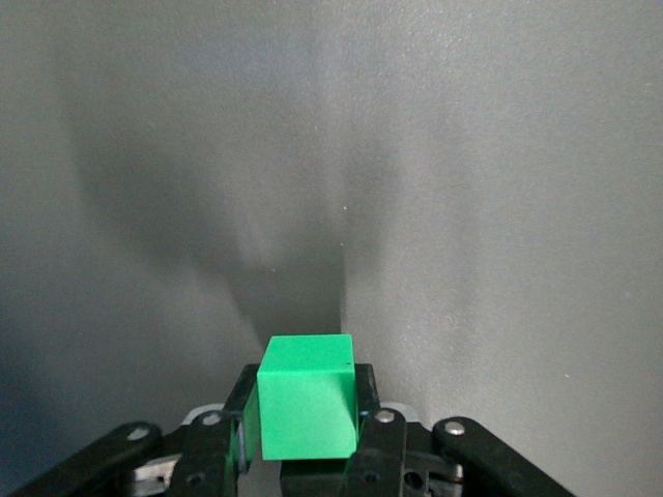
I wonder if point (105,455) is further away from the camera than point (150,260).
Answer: no
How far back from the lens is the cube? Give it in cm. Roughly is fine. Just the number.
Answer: 14
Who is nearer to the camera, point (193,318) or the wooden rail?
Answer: no wooden rail visible
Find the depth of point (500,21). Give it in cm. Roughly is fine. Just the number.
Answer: 16
